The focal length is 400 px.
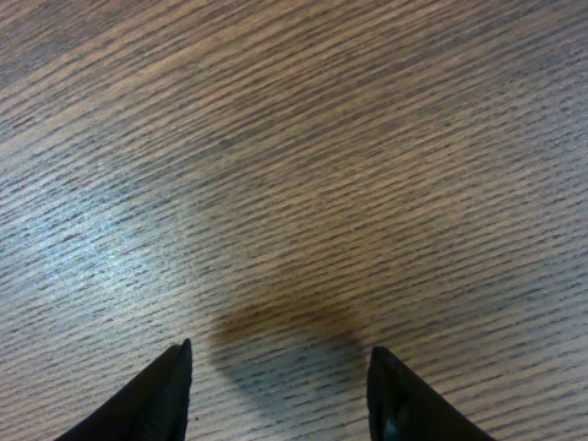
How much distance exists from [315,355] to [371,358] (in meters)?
0.02

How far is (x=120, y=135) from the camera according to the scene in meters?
0.10

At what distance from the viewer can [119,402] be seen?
6.4 centimetres

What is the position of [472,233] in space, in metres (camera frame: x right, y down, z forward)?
(0.042, 0.003, 0.096)

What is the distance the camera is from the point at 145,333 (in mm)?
107

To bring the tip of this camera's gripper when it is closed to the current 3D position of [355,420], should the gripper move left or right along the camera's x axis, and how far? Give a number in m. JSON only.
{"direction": "right", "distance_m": 0.020}

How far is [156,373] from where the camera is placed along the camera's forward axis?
7.5 cm

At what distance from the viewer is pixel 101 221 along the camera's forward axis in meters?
0.10

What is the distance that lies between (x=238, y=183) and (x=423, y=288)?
0.05m

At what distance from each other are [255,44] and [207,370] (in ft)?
0.28

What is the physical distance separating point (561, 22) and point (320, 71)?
5.3 centimetres

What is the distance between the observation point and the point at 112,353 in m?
0.11

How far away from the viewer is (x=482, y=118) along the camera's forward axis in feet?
0.30

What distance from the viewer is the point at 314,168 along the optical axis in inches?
3.83

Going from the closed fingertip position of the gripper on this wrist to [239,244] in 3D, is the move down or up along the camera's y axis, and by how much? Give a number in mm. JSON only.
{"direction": "up", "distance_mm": 29}

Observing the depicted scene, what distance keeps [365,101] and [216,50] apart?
3.8 cm

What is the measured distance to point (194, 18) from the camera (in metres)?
0.10

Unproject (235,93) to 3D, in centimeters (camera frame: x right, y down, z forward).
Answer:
(-1.4, -3.1, 9.7)

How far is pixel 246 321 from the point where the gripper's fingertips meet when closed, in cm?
1.5

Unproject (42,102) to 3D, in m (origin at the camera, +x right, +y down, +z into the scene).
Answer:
(-0.066, -0.031, 0.102)

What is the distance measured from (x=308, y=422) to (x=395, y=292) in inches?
1.66

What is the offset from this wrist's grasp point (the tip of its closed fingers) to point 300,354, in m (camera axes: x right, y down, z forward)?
(0.005, 0.000, 0.009)
